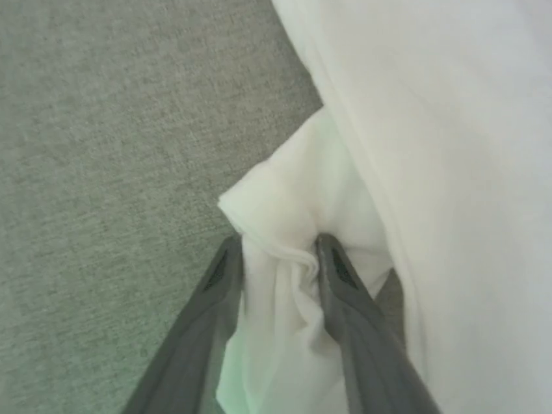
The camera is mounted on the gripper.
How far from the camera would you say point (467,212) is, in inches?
I'd estimate 4.1 inches.

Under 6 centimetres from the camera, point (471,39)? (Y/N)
N.

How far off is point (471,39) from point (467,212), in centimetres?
About 6.4 centimetres apart.

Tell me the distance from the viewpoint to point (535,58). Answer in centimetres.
Point (535,58) sits about 10.8 centimetres away.

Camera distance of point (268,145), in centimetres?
About 10.7 centimetres from the camera.

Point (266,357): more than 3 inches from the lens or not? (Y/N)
Y.

